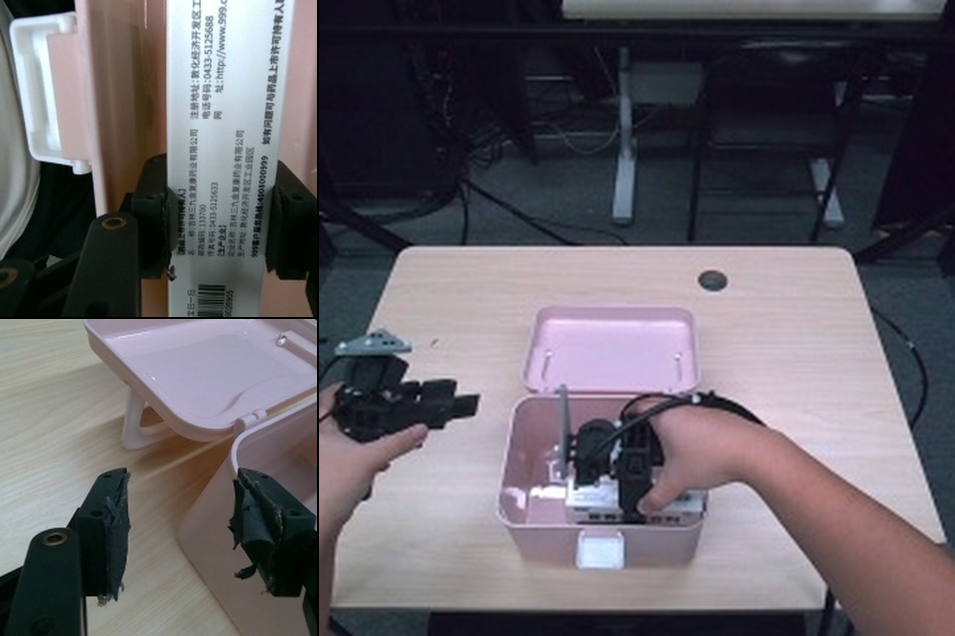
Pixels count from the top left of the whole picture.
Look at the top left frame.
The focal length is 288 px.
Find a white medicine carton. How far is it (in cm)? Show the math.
Location: (223, 119)
Opposite edges: (167, 158), (278, 158)
Span in pixels = 278 − 167 = 111 px
Real span ≈ 3.1 cm
Depth = focal length × real span ÷ span in pixels = 288 × 3.1 ÷ 111 = 8.0 cm
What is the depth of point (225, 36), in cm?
7.2
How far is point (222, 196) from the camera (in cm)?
8.4
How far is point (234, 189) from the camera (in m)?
0.083
